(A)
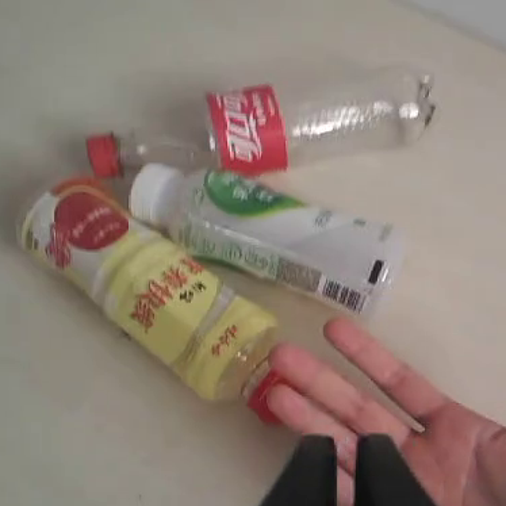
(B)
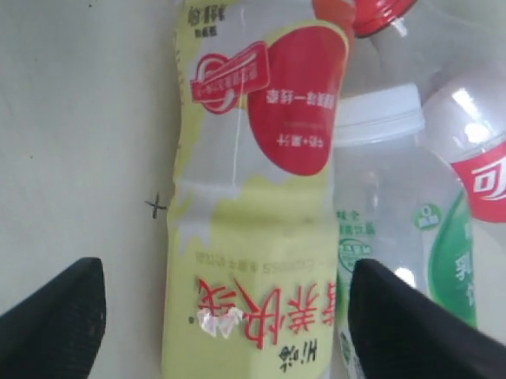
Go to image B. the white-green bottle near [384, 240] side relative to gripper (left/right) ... Right.
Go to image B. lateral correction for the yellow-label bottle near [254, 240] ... Right: 0.6cm.
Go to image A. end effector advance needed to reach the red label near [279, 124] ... 35.0cm.
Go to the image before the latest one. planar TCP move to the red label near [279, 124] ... Left: 3.9cm, then up: 2.7cm.
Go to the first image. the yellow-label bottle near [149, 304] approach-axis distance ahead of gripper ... 24.5cm.
